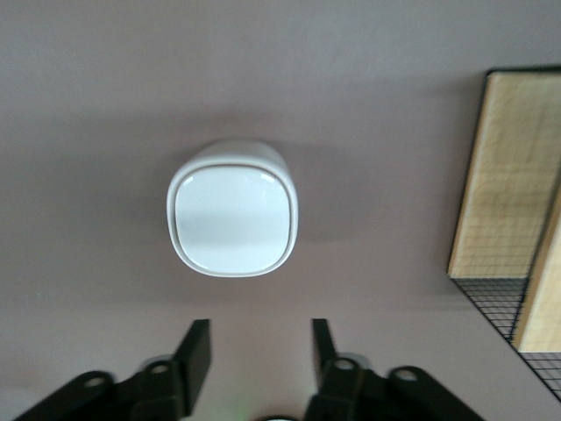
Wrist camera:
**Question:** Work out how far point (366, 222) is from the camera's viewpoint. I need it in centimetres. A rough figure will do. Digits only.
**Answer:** 49

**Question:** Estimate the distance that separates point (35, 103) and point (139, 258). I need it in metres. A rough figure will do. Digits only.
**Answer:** 0.24

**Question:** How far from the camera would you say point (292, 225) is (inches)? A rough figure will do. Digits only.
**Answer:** 14

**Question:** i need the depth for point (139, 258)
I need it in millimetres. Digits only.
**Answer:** 505

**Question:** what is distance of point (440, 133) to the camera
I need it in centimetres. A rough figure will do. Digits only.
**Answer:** 45

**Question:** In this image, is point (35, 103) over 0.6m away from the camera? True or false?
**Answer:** false

